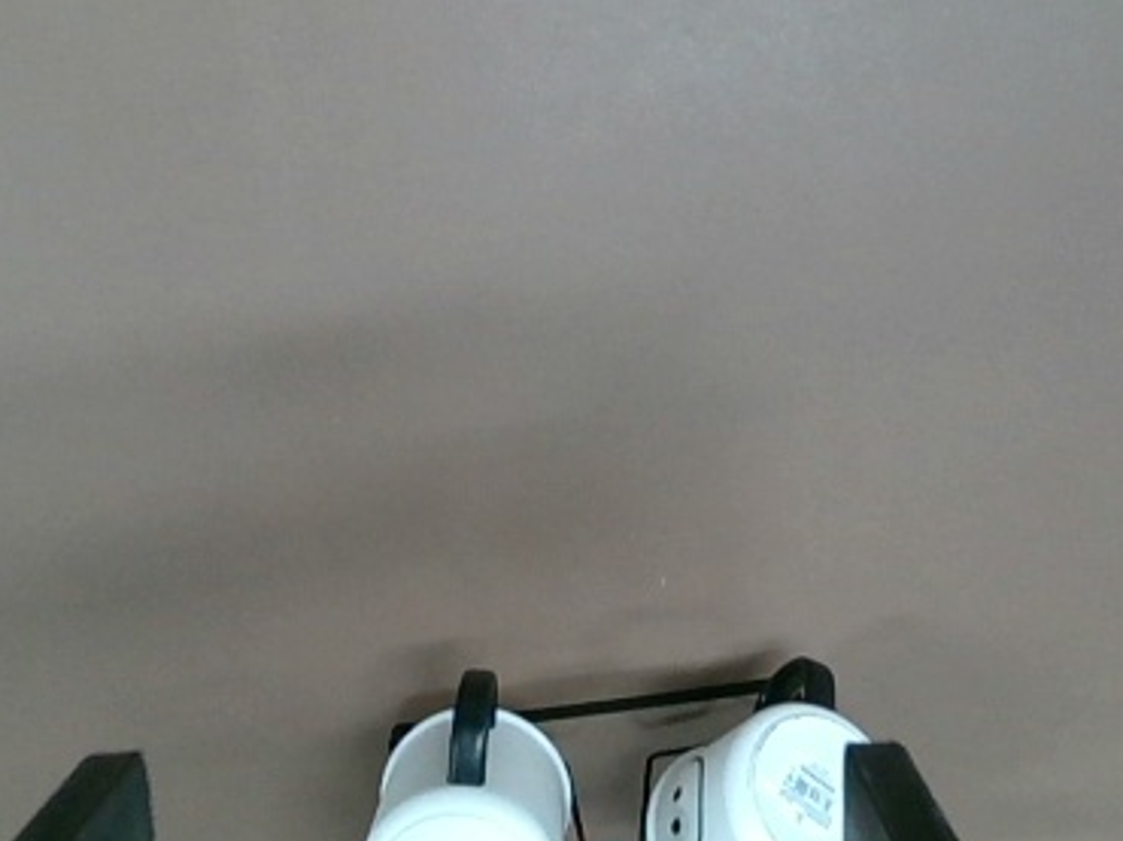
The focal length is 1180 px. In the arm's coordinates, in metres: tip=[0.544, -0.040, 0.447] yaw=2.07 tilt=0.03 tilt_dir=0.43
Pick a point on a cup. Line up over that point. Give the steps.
Cup: pixel (471, 818)
Going straight down, the gripper lands at: (550, 324)
Offset right in the image: about -0.028 m
Offset up in the image: about -0.154 m
Image right, in the arm's axes = (cos(yaw), sin(yaw)) = (cos(2.07), sin(2.07)) = (-0.479, 0.878)
Image up, in the arm's axes = (-sin(yaw), cos(yaw)) = (-0.878, -0.479)
Move = offset right * image right + offset up * image up = -0.028 * (-0.479, 0.878) + (-0.154) * (-0.878, -0.479) = (0.149, 0.049) m
New position = tip + move = (0.544, -0.040) + (0.149, 0.049) = (0.693, 0.009) m
Length of the move = sqrt(0.149^2 + 0.049^2) = 0.157 m
Already lined up (within 0.02 m)? 0.157 >= 0.02, so no
